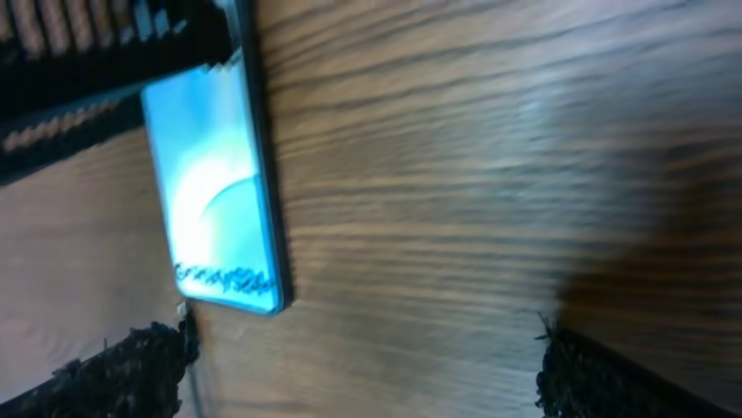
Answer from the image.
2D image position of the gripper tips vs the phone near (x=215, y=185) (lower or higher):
Lower.
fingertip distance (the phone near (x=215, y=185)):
0.10 m.
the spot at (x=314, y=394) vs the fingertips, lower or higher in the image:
Lower.
